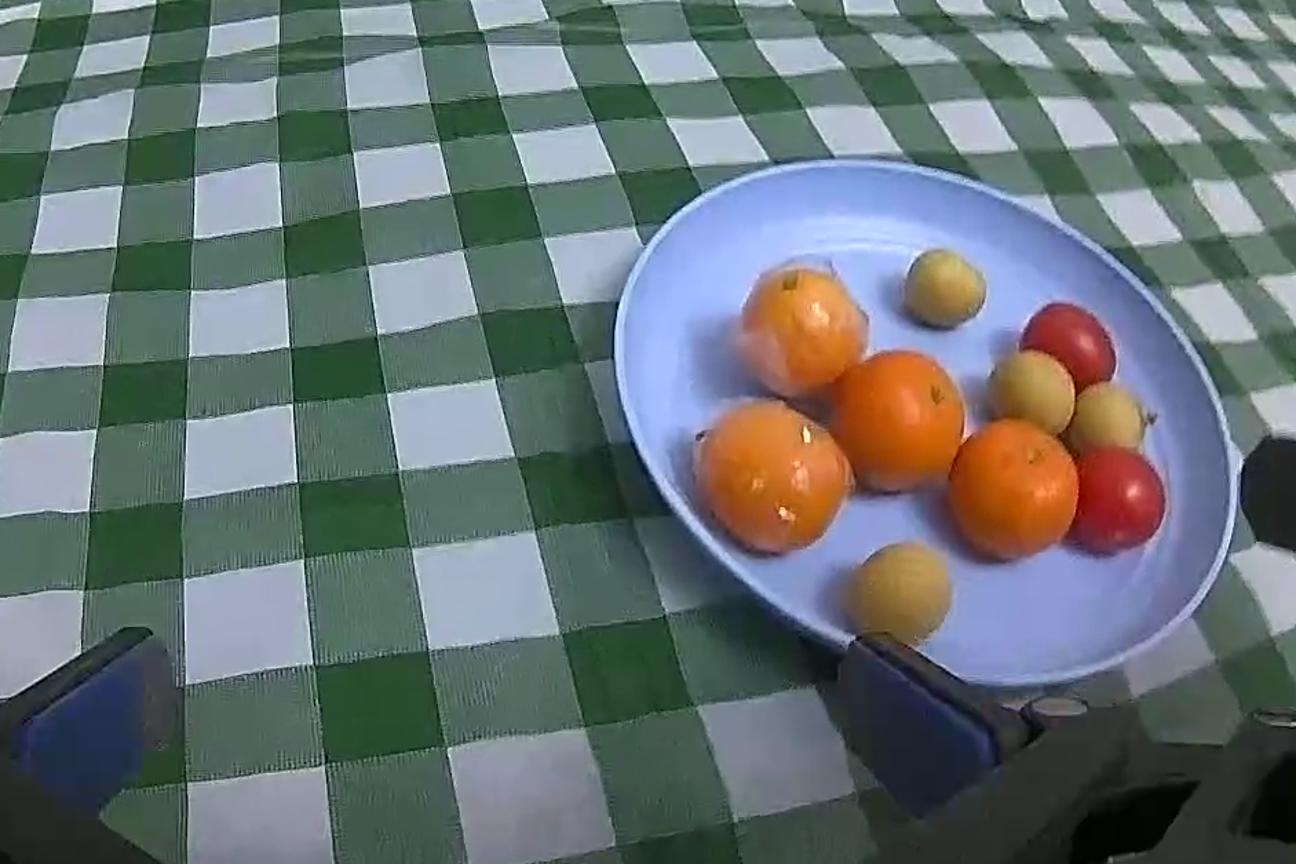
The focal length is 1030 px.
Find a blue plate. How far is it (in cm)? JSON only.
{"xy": [1063, 613], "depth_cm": 25.2}
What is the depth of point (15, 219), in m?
0.353
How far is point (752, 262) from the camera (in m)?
0.331
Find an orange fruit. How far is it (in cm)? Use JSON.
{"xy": [773, 476], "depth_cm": 25.1}
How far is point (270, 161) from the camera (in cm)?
37.5
